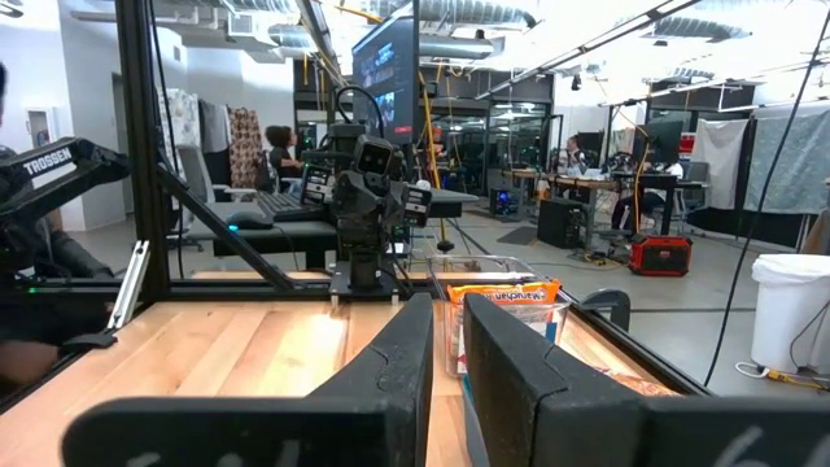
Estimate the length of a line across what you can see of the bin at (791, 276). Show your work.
Real size ~ 61.1 cm
Edges: (790, 254), (790, 371)
Size in pixels = 371 - 254 = 117 px
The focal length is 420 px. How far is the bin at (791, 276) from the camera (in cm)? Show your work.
Depth = focal length * real size / size in pixels = 420 * 61.1 / 117 = 219.3 cm
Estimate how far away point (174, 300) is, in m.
0.727
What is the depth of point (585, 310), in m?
0.699
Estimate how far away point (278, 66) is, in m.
5.285
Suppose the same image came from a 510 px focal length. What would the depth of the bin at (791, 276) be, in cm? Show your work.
Depth = focal length * real size / size in pixels = 510 * 61.1 / 117 = 266.3 cm
